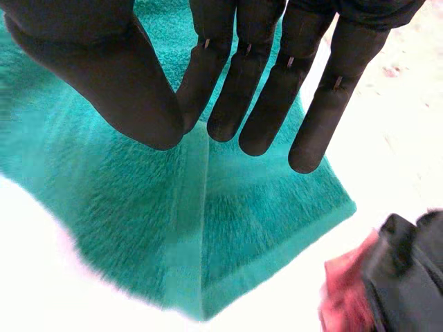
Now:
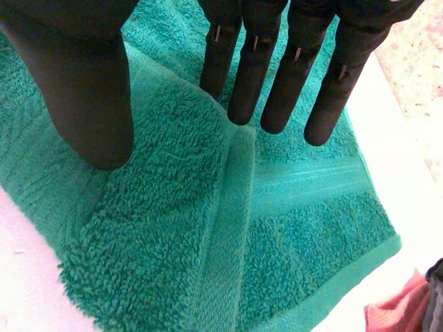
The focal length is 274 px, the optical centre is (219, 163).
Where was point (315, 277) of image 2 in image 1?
[275, 236]
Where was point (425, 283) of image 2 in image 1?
[378, 237]
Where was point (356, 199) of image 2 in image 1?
[312, 174]
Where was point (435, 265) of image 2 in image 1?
[386, 221]
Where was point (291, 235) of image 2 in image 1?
[250, 205]
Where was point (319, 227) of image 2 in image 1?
[276, 198]
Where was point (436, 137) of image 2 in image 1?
[389, 113]
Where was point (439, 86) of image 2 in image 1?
[385, 68]
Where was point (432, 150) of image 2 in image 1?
[387, 125]
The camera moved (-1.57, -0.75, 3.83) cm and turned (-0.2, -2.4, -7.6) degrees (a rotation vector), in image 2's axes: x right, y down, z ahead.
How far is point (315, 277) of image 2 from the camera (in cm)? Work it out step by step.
Match in image 1: (275, 236)
Lens distortion: small
Corrected for the turn = (275, 236) rotated by (0.2, 2.4, 7.6) degrees = (277, 243)
Disparity in x = 277 − 315 = -38 px
Pixels from centre = 277 − 219 = 58 px
Depth = (focal length × move right − pixels from centre × move ahead) ÷ disparity = (274 × (-1.57) − 58 × 3.83) ÷ (-38) = (-430.18 − 222.14) ÷ (-38) = -652.32 ÷ (-38) = 17.2 cm
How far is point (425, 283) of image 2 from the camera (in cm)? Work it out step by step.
Match in image 1: (378, 237)
Lens distortion: small
Corrected for the turn = (378, 237) rotated by (0.2, 2.4, 7.6) degrees = (382, 259)
Disparity in x = 382 − 425 = -43 px
Pixels from centre = 382 − 219 = 163 px
Depth = (focal length × move right − pixels from centre × move ahead) ÷ disparity = (274 × (-1.57) − 163 × 3.83) ÷ (-43) = (-430.18 − 624.29) ÷ (-43) = -1054.47 ÷ (-43) = 24.5 cm
